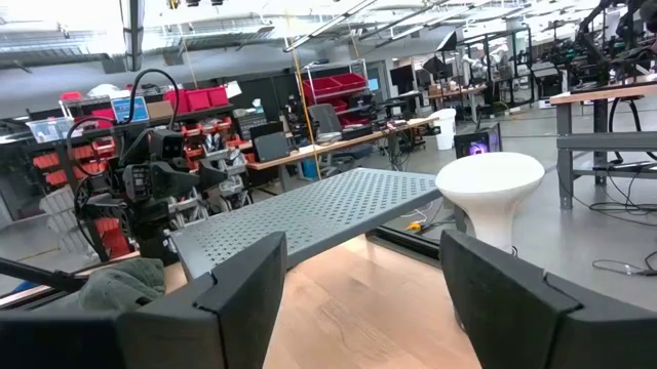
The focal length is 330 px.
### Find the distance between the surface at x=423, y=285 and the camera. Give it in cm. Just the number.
44.8

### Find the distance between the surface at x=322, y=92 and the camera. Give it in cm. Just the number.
507.9

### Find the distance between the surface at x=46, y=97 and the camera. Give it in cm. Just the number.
430.6

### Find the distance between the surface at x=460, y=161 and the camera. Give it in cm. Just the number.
33.9

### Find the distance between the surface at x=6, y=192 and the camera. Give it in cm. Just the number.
377.3

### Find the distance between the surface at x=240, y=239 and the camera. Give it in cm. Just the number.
35.7

